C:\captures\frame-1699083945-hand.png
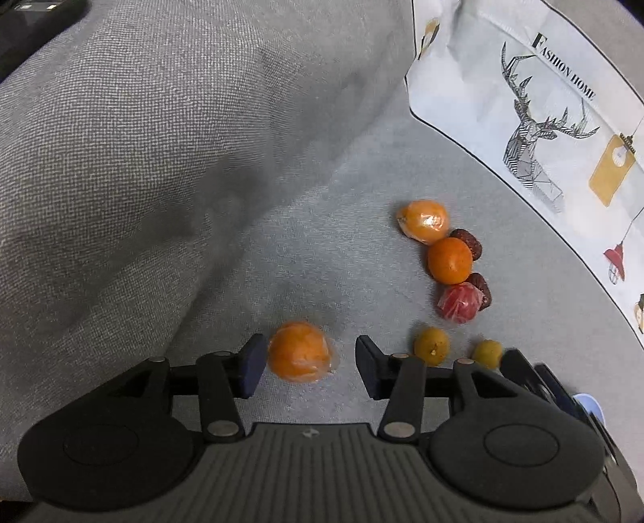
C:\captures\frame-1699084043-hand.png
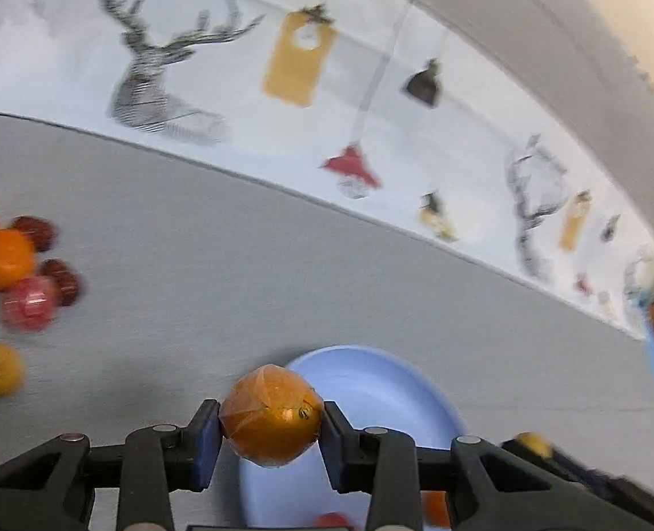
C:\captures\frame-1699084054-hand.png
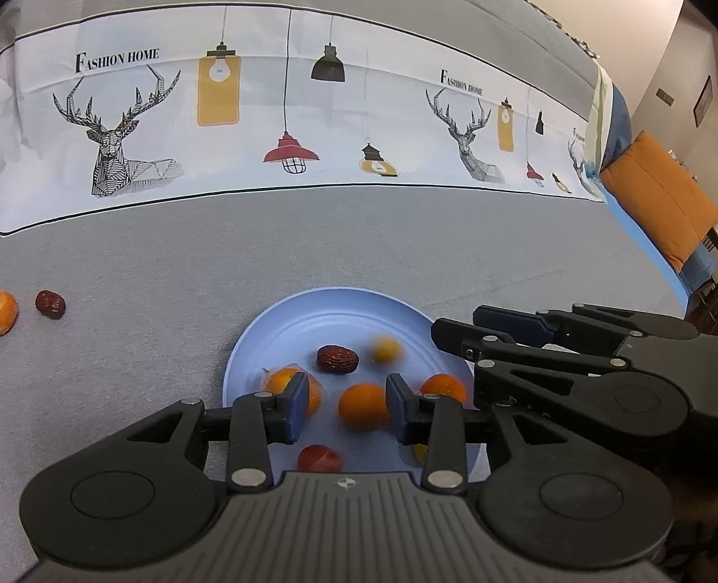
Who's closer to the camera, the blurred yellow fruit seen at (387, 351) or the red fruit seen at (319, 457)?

The red fruit is closer to the camera.

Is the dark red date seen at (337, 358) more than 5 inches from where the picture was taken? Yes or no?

Yes

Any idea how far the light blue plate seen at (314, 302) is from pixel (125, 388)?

approx 6.7 inches

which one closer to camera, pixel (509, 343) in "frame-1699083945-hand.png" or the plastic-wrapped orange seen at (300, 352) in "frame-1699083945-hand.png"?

I'd say the plastic-wrapped orange seen at (300, 352) in "frame-1699083945-hand.png".

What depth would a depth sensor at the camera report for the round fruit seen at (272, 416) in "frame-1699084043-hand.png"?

That's 5.0 inches.

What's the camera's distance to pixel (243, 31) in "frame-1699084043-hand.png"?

It's about 16.7 inches away.

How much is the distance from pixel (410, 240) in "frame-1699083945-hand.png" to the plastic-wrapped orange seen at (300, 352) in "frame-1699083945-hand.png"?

About 5.9 inches apart.

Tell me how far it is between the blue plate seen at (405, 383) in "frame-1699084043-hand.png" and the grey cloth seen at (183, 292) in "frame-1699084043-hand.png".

About 7.3 inches, straight-line.

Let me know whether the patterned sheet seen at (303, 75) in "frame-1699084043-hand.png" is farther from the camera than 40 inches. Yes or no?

No

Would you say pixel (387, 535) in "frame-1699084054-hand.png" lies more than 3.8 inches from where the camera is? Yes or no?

No

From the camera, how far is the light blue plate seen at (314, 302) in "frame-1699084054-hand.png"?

Roughly 11.0 inches.

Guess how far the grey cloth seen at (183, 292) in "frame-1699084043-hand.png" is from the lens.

11.3 inches from the camera.

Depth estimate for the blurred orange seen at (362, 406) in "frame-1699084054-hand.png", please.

It's roughly 8.9 inches from the lens.

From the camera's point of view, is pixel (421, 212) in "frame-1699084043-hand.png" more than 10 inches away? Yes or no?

Yes

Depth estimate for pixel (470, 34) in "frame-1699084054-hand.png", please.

About 19.4 inches from the camera.

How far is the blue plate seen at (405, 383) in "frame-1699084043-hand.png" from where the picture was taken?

Its depth is about 12.8 inches.

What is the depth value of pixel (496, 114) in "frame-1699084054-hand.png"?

That's 24.7 inches.

